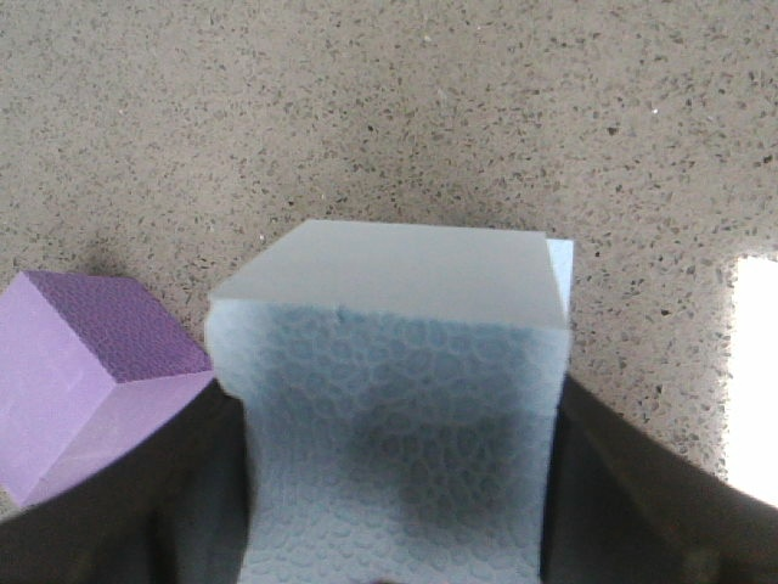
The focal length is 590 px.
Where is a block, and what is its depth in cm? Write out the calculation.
Location: (393, 355)
Edges: (244, 400), (556, 409)
Span in the image = sqrt((556 - 244)^2 + (409 - 400)^2) = 312 px
Physical span ≈ 4.9 cm
Distance from the camera = focal length * physical span / span in the image = 590 * 4.9 / 312 = 9.3 cm
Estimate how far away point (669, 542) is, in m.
0.064
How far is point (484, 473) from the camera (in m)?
0.095
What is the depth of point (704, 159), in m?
0.209
